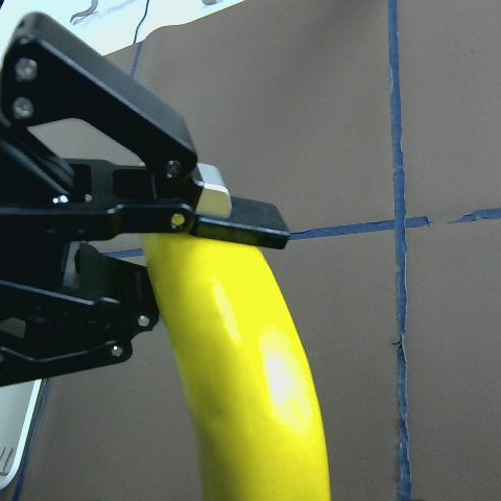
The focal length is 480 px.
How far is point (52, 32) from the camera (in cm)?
14.0
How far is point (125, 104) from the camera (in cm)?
14.8
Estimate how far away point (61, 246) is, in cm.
17.0
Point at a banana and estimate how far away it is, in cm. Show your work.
Pixel: (245, 373)
Endpoints: (183, 381), (302, 351)
Size in the image = √((302 - 183)² + (381 - 351)²) = 123 px
Physical size ≈ 4.3 cm
Depth = focal length × physical size / size in the image = 480 × 4.3 / 123 = 16.8 cm
